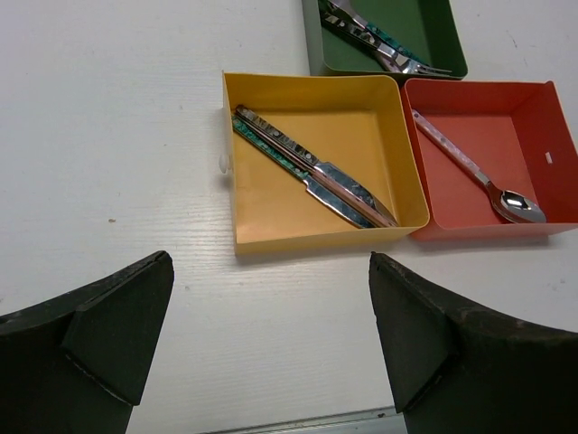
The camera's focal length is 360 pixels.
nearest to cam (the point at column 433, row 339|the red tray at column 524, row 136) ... the point at column 433, row 339
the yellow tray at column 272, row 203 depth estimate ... 15.6 inches
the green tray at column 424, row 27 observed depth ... 19.9 inches
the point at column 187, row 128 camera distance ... 16.0 inches
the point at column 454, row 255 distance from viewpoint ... 16.3 inches
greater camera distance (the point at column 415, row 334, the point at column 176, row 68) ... the point at column 176, row 68
